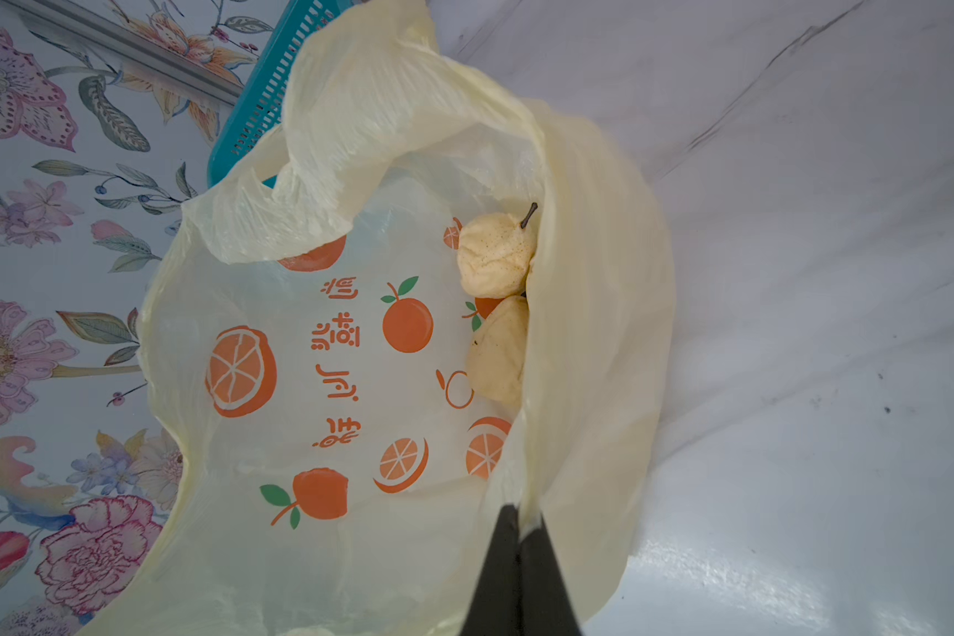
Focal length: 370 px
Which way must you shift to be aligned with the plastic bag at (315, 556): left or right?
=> left
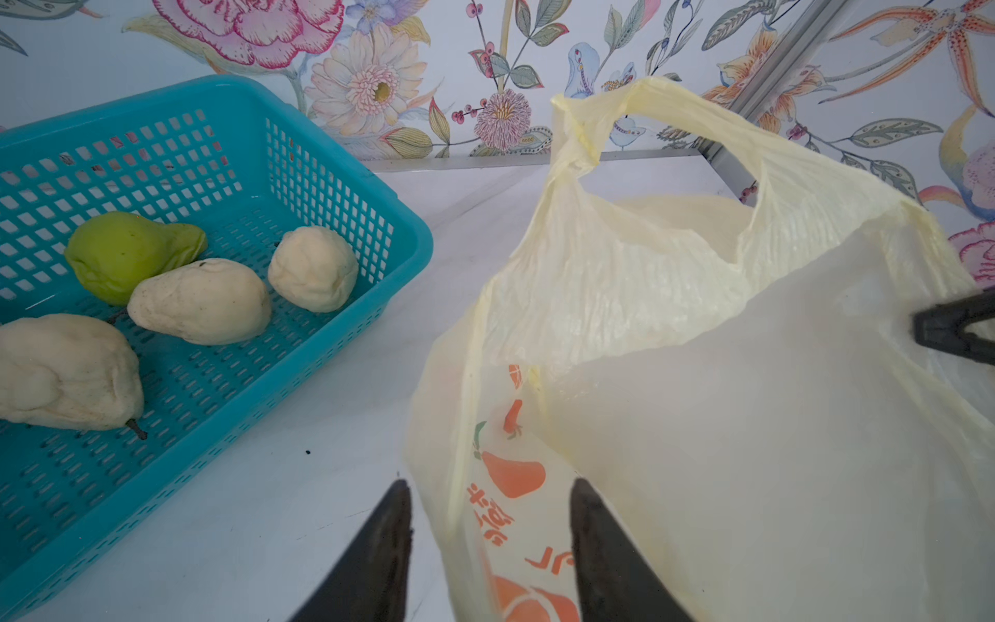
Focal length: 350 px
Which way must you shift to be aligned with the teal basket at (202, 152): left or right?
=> left
